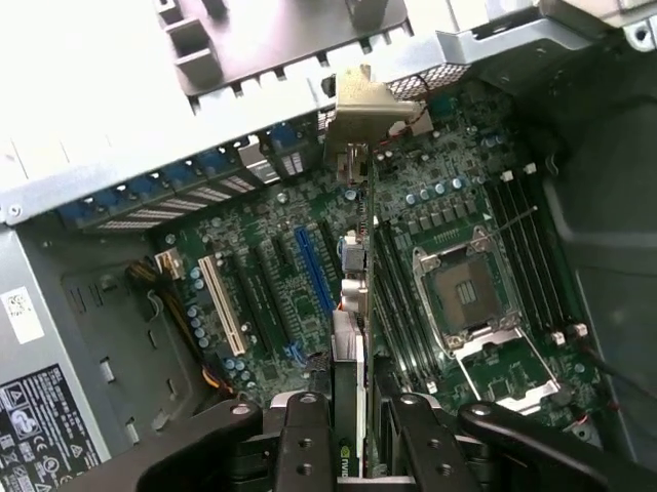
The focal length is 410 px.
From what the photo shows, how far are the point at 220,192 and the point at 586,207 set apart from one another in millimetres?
276

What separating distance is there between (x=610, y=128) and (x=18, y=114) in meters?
0.462

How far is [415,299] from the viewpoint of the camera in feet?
1.135

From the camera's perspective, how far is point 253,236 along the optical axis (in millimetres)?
344

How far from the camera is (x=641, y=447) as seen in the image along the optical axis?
34.2 centimetres

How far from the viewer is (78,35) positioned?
34.8cm

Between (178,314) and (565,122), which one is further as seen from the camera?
(178,314)

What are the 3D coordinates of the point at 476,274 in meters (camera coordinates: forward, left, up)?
(0.347, -0.128, -0.020)

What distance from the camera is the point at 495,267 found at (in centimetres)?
34.8

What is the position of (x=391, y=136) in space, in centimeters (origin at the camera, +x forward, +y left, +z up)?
(31.8, -5.0, 9.0)

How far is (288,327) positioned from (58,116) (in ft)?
0.901

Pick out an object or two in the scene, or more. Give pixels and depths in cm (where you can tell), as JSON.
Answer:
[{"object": "gpu", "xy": [358, 339]}, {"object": "bare CPU socket", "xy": [464, 290], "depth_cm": 35.0}]

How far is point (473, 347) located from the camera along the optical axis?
34.1 cm

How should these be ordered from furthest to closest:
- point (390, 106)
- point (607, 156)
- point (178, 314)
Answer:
point (178, 314), point (607, 156), point (390, 106)

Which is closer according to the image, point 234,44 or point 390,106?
point 390,106

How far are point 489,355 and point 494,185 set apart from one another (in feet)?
0.484

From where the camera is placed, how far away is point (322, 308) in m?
0.342

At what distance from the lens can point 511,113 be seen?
1.125ft
